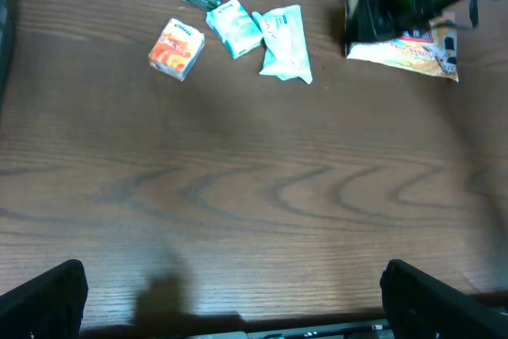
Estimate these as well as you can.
Can you tell whether the orange box is broader than 4 centimetres? (Y/N)
=> Y
Checking: how far is the orange box from my camera right now in cm?
=> 41.8
